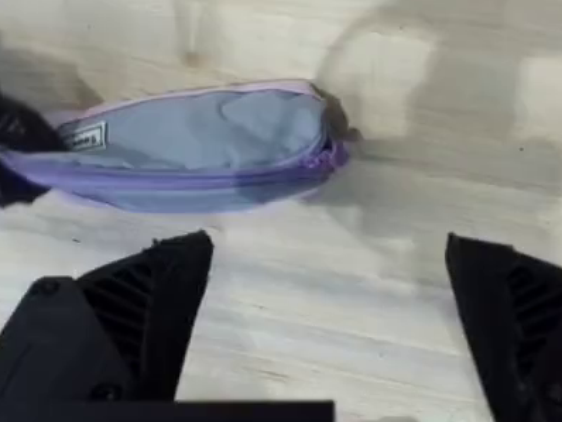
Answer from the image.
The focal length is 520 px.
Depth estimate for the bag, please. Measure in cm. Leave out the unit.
31.2

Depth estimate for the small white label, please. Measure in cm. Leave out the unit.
34.5

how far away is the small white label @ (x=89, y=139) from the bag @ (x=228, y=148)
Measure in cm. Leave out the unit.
10.4

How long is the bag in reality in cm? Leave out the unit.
19.3

